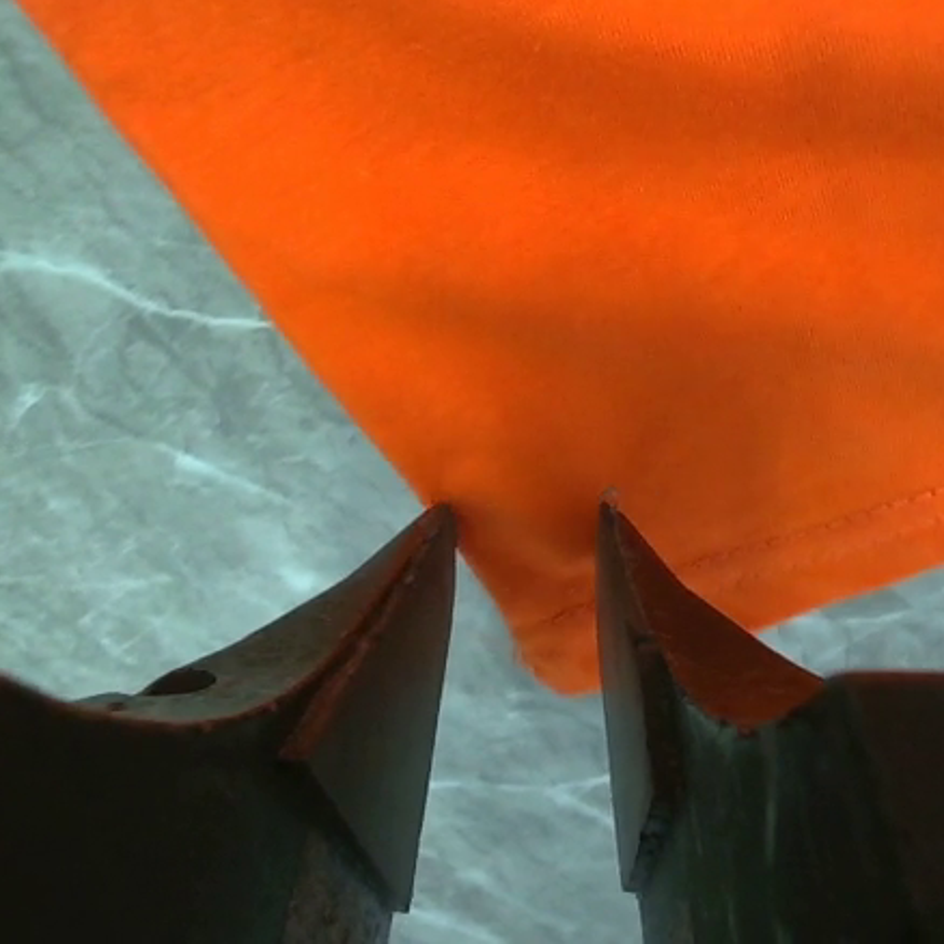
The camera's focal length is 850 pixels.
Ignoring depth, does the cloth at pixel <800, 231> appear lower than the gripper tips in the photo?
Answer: no
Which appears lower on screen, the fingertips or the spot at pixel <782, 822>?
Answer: the spot at pixel <782, 822>
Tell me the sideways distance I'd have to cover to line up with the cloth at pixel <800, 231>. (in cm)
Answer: 4.0 right
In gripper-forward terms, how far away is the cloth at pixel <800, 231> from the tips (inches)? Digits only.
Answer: 0.6
